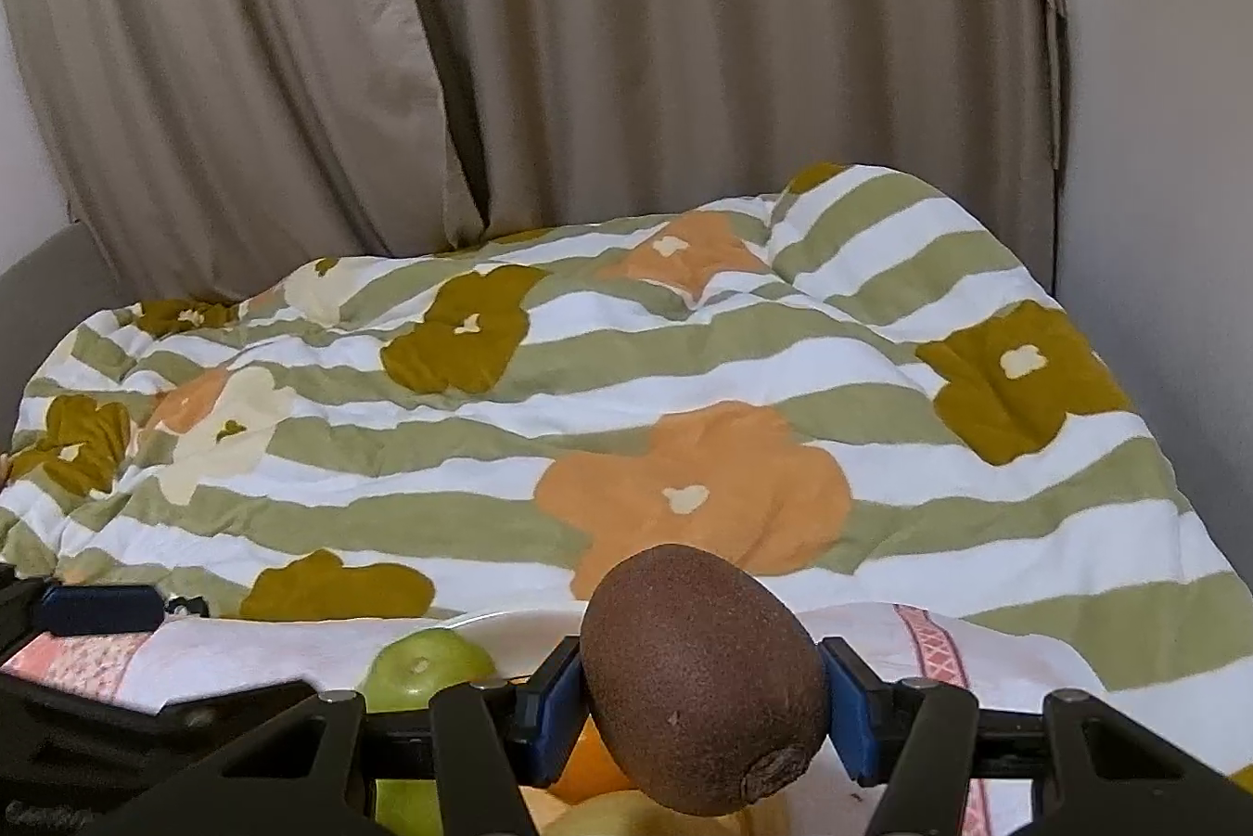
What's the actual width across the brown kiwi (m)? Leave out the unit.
0.044
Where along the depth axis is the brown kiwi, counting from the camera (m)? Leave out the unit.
0.114
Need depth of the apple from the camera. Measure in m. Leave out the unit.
0.230
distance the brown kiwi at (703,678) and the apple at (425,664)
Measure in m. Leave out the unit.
0.155
